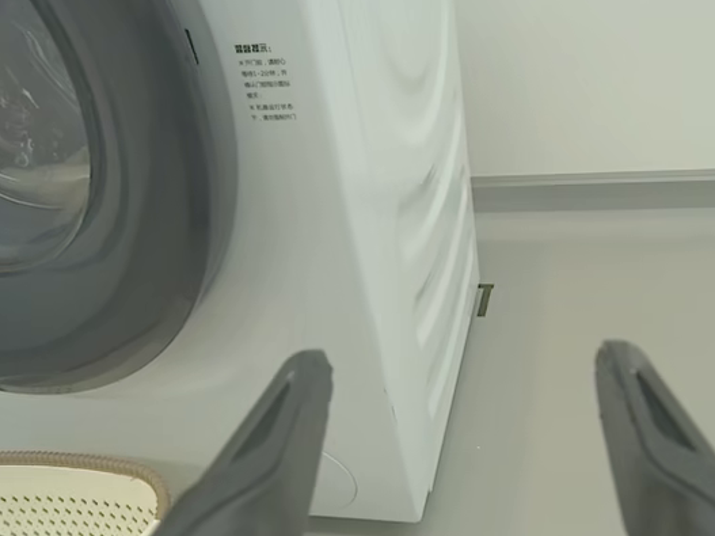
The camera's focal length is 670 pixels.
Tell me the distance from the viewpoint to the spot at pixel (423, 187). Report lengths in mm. Roughly 622mm from the viewpoint.
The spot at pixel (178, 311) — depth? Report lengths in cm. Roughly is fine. The camera is 49cm from the spot at pixel (178, 311).
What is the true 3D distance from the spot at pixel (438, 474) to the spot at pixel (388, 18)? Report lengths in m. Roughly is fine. I'd say 0.45m.
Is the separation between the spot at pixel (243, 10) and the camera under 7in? Nope
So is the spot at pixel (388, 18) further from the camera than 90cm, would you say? Nope
